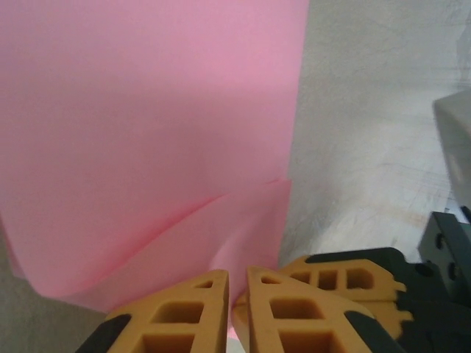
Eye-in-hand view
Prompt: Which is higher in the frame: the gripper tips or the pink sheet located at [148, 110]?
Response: The pink sheet located at [148, 110]

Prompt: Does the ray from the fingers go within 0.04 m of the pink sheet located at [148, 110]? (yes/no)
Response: No

